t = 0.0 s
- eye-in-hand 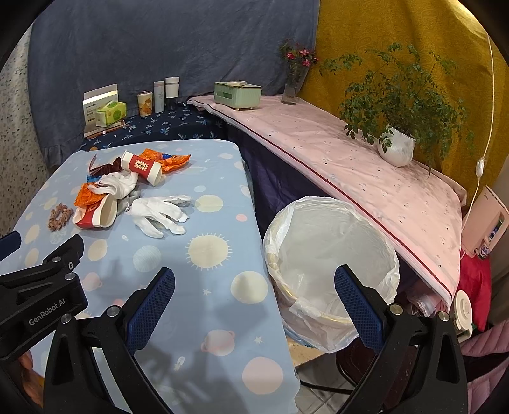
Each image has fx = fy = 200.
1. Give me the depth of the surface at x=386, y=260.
That's 12.2 inches.
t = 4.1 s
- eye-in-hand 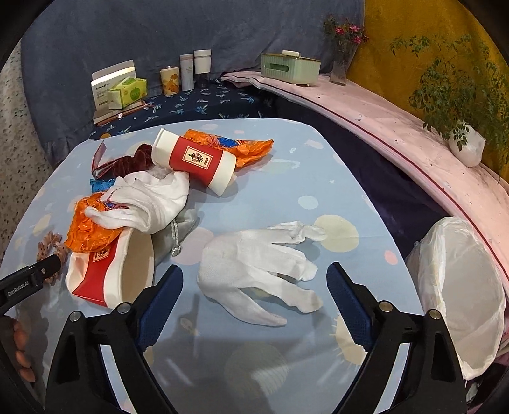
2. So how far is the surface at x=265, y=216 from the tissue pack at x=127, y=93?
That's roughly 27.9 inches.
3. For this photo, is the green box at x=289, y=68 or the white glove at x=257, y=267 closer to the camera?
The white glove is closer.
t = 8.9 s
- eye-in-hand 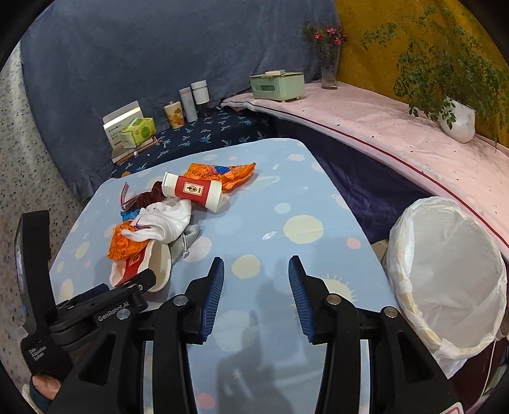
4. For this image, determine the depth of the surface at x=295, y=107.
The surface at x=295, y=107 sits about 22.1 inches away.
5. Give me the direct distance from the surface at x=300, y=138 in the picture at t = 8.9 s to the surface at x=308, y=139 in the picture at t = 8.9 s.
I get 1.9 inches.
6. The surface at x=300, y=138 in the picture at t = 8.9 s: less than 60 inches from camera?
yes
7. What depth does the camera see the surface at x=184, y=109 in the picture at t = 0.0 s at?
Approximately 38.5 inches.
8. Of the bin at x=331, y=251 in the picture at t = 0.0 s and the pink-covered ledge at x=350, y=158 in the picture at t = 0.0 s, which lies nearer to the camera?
The bin is the nearer one.
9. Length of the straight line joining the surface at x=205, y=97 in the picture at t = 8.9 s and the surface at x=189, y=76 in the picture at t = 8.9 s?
approx 6.0 inches
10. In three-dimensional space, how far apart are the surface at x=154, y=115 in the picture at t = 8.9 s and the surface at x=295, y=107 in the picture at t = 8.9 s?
Just about 28.9 inches.
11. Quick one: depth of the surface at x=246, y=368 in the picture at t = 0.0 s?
Depth: 6.8 inches.
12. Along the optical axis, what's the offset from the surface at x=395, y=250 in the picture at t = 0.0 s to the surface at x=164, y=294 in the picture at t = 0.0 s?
My estimate is -9.3 inches.
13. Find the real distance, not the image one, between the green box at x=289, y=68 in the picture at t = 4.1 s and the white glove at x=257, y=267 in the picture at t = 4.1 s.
About 25.9 inches.
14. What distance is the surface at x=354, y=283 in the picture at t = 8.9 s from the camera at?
Looks like 7.6 inches.
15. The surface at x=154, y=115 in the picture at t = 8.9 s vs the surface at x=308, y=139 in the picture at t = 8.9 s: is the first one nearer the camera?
no
